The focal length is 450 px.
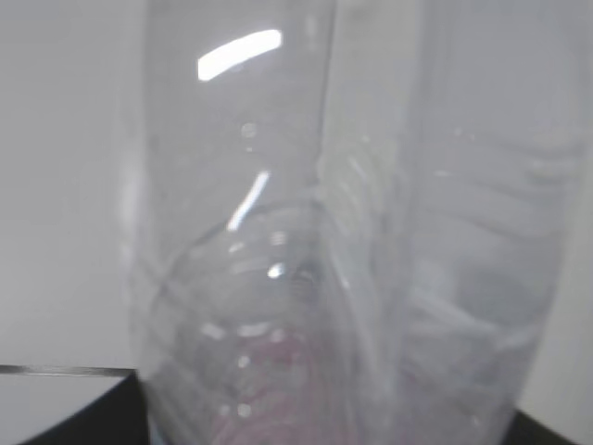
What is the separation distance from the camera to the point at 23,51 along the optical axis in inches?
14.27

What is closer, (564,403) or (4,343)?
(564,403)

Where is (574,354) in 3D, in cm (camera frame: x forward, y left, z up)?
(27.6, -16.7, -8.8)

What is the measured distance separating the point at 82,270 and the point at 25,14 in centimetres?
20.6

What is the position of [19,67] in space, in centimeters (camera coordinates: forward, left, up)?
(36.2, 21.8, 11.0)

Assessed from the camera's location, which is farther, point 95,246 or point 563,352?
point 95,246

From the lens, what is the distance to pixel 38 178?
0.357 m

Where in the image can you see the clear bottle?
(324, 241)

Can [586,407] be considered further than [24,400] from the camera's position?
No

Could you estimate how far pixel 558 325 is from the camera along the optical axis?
0.298 meters

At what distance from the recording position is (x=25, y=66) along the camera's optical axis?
1.188ft

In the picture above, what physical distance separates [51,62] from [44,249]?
0.478 feet

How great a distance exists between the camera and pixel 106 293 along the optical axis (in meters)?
0.349

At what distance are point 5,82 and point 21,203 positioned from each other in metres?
0.097

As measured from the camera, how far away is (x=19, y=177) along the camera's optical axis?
0.358 m

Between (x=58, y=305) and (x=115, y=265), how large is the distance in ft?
0.181

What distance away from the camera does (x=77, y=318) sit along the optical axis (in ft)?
1.141

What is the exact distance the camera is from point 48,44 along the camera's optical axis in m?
0.362
